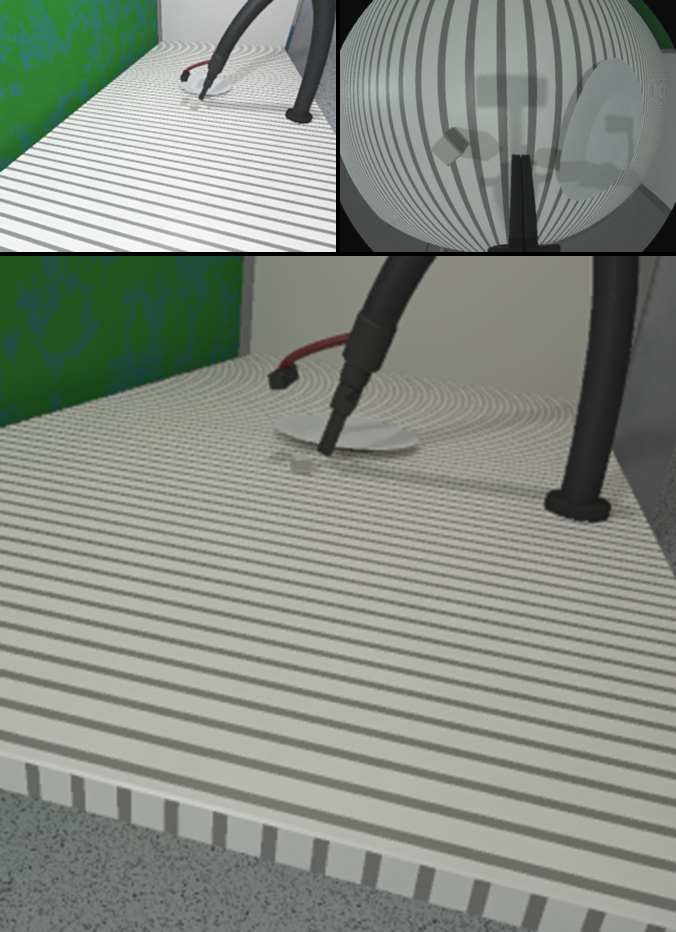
- How far into the scene is the plate at (601, 130), counting from the camera?
Options: 1.1 in | 5.0 in | 2.3 in
- 5.0 in
- What depth does the camera see the block at (450, 147) at?
Options: 7.5 in | 3.5 in
- 3.5 in
- Need depth of the spot at (526, 135) from the camera.
Options: 1.3 in | 2.4 in | 4.7 in
- 4.7 in
- Give the depth of the spot at (614, 118) relative to the camera.
Options: 4.9 in | 3.3 in | 7.3 in
- 4.9 in
- Camera-to-spot at (540, 82) range?
Options: 4.1 in | 12.8 in | 7.3 in | 22.5 in
- 4.1 in
- camera to the spot at (471, 163) distance pls
Options: 4.7 in | 2.2 in
- 4.7 in
